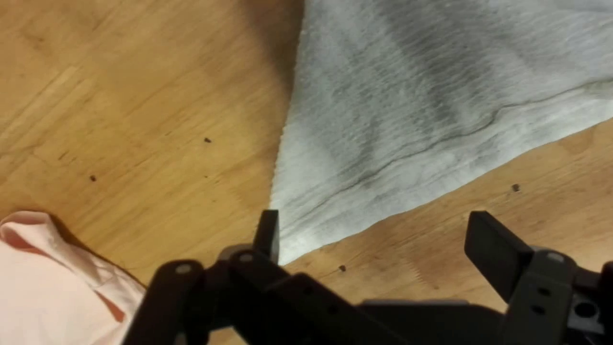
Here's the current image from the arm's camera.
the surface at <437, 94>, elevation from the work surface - 0.0 cm
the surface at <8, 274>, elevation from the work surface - 2.8 cm
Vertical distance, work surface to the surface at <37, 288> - 2.5 cm
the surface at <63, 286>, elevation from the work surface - 2.2 cm
